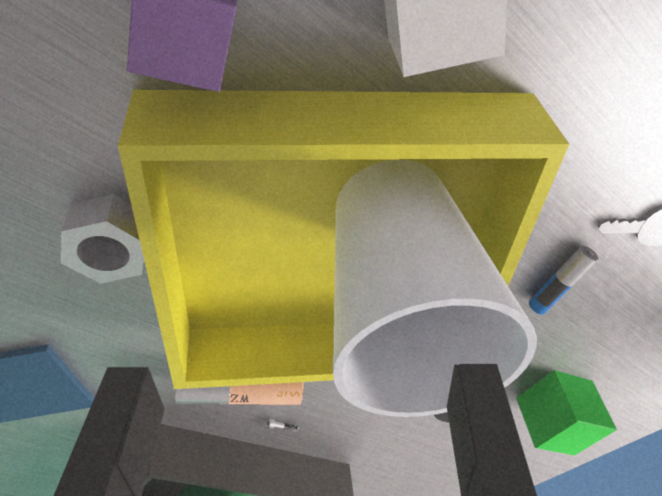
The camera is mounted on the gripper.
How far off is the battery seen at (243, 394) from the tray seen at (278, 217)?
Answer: 118 millimeters
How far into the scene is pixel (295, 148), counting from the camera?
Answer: 185 millimeters
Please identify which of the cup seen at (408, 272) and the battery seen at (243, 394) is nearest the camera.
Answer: the cup
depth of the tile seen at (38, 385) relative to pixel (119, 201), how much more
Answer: 80 millimeters
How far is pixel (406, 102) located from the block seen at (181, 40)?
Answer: 84 millimeters
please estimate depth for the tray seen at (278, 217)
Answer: 247 millimeters
